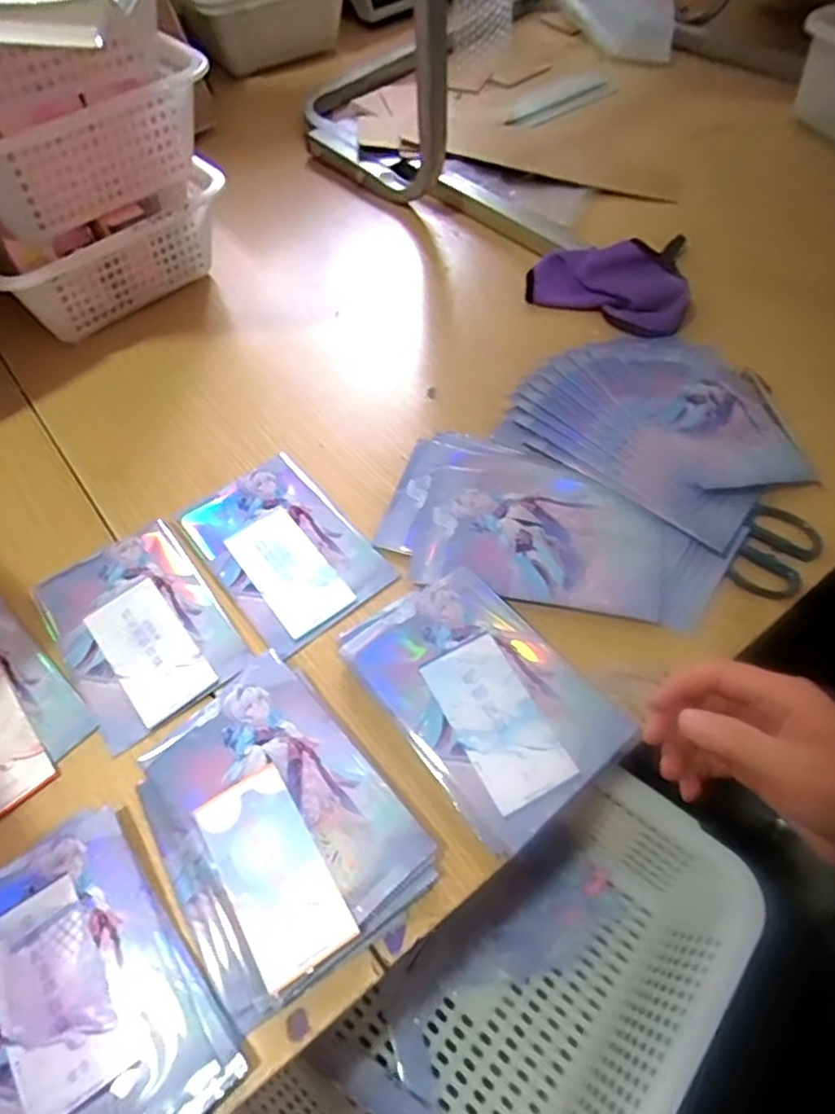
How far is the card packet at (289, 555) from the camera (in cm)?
55.1
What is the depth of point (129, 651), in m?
0.513
